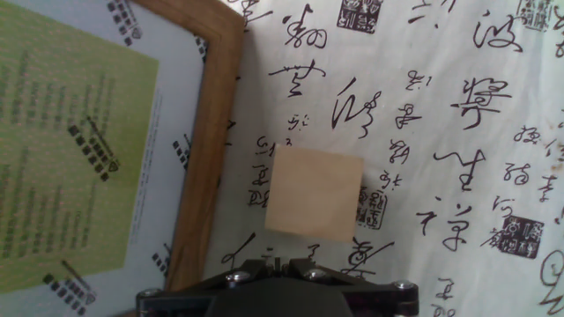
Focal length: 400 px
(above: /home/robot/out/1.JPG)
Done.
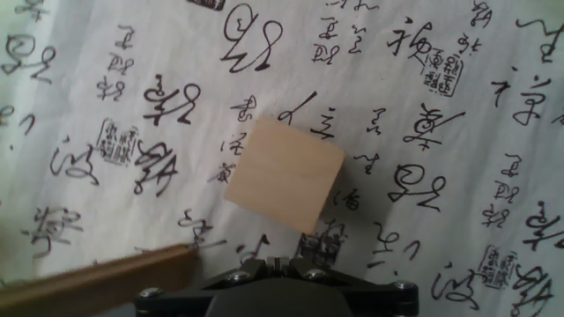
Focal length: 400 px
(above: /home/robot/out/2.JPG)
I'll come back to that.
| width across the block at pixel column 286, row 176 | 6.1 cm |
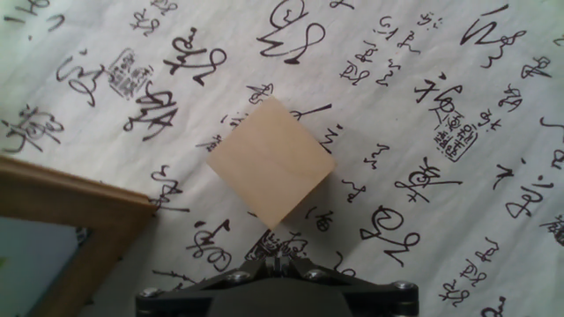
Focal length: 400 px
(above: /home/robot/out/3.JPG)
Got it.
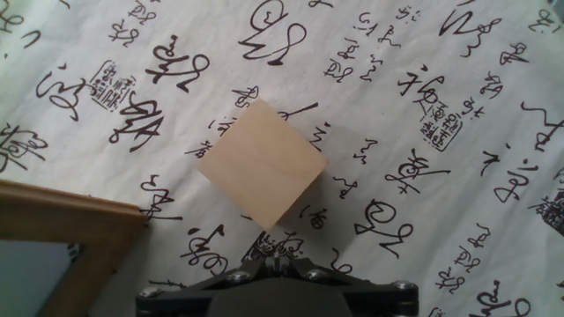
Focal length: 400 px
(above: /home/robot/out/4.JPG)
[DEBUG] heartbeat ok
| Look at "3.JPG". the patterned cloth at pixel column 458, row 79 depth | 30.9 cm |
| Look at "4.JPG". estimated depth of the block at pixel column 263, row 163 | 24.6 cm |
